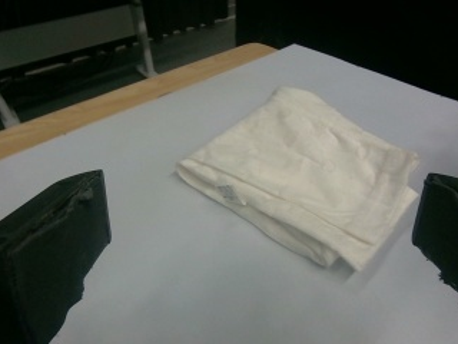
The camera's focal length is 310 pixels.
Is the breadth of the white cloth @ (304, 174) smaller than 10 cm? True or false?
Answer:
False
